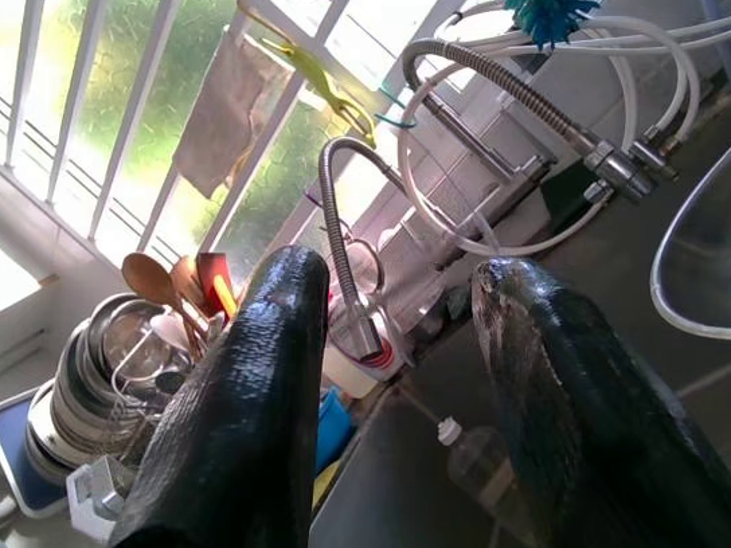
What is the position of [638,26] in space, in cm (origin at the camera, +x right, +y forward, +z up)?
(20.2, 38.5, 18.3)

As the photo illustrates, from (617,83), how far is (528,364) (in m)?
0.54

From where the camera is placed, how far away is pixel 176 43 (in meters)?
0.83

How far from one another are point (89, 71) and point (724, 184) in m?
0.98

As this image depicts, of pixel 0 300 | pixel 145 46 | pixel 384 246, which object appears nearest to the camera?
pixel 384 246

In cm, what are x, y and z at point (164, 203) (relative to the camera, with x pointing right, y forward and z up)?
(-33.7, 90.0, 11.8)

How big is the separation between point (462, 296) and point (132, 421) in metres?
0.58

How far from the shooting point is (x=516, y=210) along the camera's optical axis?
23.69 inches

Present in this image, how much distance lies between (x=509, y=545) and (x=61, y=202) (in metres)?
1.00

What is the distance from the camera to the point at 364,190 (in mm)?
790

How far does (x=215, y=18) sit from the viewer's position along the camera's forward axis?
78.1 centimetres

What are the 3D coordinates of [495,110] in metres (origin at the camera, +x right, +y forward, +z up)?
(0.142, 0.580, 0.179)

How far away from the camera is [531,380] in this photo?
0.07 metres

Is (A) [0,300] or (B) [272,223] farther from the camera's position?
(A) [0,300]

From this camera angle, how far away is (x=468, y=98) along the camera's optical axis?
62.7cm

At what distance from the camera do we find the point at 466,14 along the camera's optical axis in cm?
53.9

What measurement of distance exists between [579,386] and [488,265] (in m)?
0.04

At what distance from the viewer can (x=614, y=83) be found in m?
0.52

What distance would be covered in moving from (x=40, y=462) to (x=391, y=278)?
2.691 ft

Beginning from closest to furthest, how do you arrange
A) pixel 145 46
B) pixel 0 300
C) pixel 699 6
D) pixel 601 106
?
pixel 699 6 < pixel 601 106 < pixel 145 46 < pixel 0 300

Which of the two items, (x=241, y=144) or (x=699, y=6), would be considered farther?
(x=241, y=144)

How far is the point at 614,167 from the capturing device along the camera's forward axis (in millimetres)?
382

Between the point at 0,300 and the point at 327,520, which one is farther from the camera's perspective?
the point at 0,300
